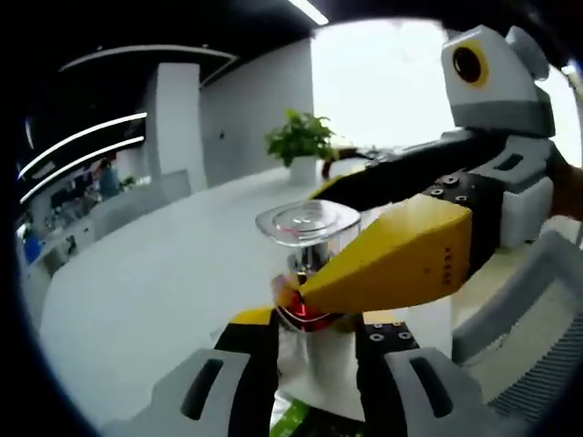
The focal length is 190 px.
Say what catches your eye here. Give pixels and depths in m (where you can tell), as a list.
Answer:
- potted plant (300, 144): 0.811 m
- small perfume bottle (308, 226)
- long white table (155, 273): 0.299 m

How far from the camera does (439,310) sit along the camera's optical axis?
0.191 m

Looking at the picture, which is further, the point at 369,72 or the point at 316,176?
the point at 369,72

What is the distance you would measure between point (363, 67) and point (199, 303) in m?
2.378

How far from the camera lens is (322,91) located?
73.95 inches

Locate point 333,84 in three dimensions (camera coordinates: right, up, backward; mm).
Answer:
(273, 1600, -1781)

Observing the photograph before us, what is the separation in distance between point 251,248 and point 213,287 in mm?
127

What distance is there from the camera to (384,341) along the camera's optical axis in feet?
0.216

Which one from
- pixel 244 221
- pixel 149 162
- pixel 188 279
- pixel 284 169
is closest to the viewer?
pixel 188 279

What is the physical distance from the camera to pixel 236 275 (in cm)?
30.2

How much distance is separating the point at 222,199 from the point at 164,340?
0.694 m

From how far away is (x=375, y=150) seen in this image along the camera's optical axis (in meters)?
1.364

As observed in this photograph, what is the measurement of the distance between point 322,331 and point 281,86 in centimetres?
270.4

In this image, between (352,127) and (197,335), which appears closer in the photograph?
(197,335)

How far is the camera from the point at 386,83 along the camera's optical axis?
153.1 centimetres

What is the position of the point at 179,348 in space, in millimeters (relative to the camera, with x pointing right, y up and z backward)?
(-160, -153, -161)

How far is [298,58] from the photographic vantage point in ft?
5.820

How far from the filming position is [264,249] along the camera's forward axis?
37.7cm
